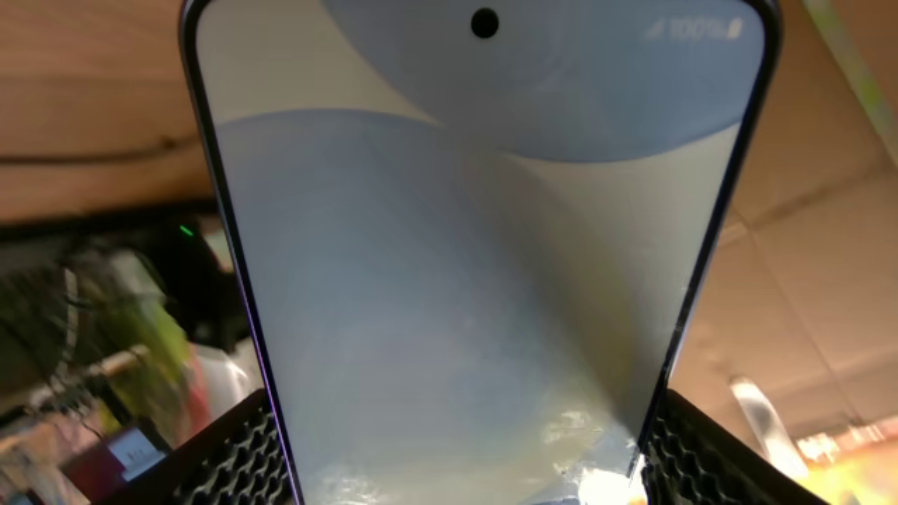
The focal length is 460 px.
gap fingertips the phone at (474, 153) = 5.8 cm.
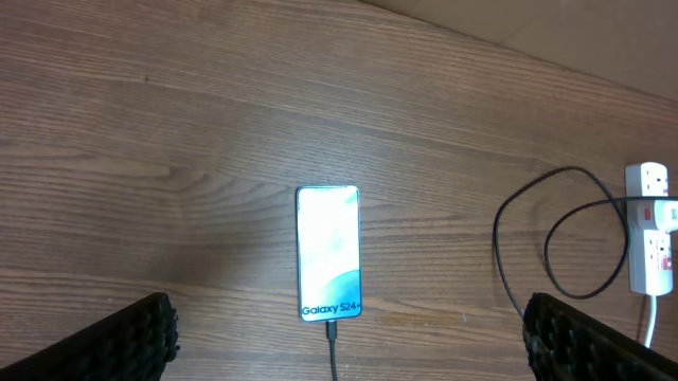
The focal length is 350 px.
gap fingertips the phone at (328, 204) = 31.6 cm.
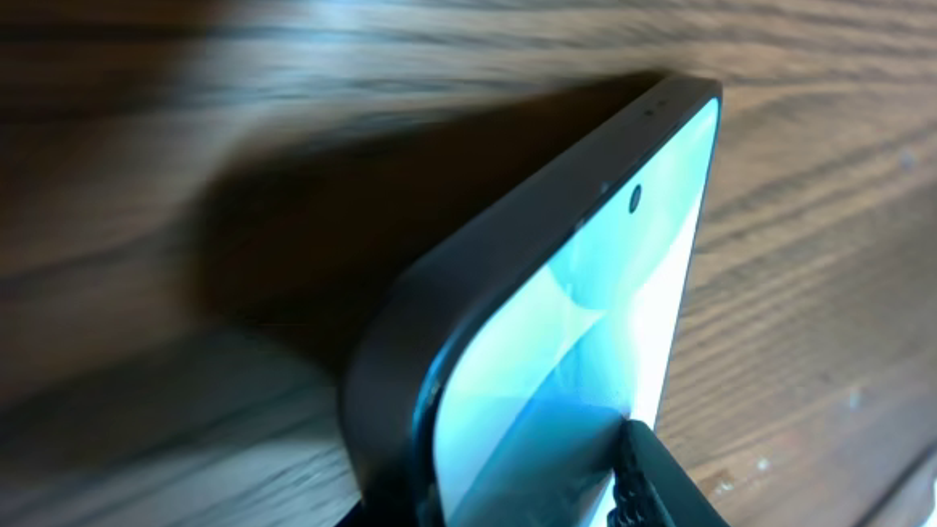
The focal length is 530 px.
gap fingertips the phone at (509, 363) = 4.4 cm.
